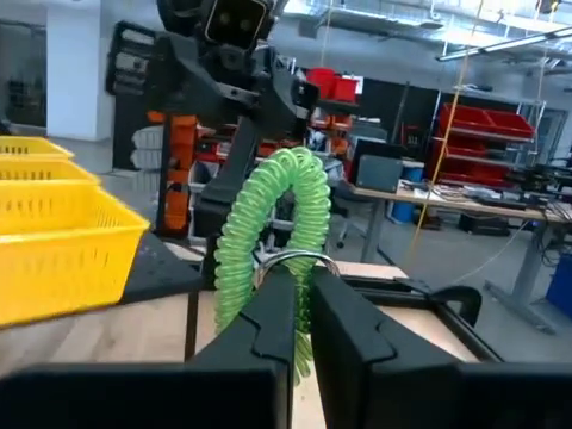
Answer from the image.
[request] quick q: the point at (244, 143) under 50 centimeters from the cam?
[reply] no
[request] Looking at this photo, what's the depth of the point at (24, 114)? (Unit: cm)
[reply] Estimated at 463.5 centimeters.
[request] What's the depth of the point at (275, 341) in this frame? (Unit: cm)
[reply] It's 6.3 centimeters away.
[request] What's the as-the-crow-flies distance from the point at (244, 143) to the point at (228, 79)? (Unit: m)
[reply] Approximately 0.305 meters.
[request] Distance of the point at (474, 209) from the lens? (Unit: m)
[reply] Roughly 2.266 meters from the viewpoint.
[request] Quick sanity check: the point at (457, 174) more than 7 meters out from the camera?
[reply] no
